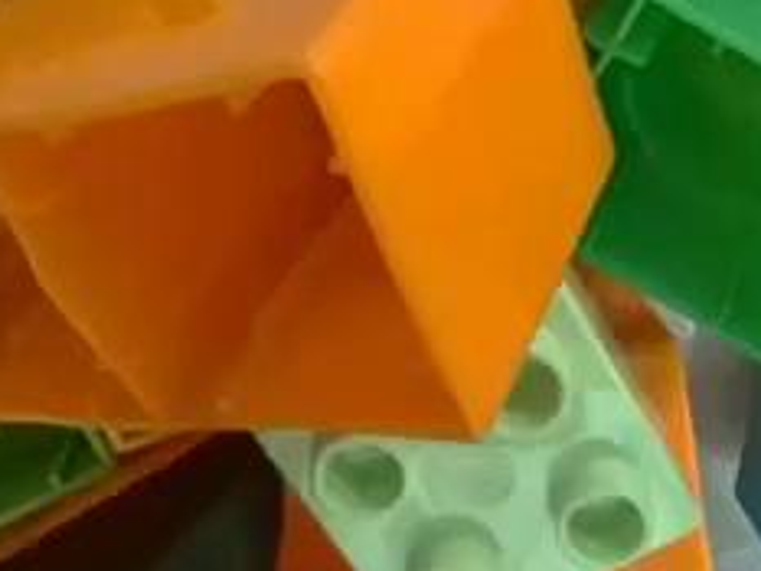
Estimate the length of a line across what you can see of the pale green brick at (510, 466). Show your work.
True size ≈ 3.1 cm
Opposite edges: (342, 553), (641, 399)
Size in the image = √((641 − 342)² + (553 − 399)²) = 336 px
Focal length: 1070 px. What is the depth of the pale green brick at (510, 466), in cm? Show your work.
Depth = focal length × true size / size in the image = 1070 × 3.1 / 336 = 9.9 cm
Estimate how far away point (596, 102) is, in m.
0.10
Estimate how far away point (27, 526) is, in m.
0.13
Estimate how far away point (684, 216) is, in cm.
10.9
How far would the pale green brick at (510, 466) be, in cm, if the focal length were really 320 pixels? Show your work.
Depth = focal length × true size / size in the image = 320 × 3.1 / 336 = 3.0 cm
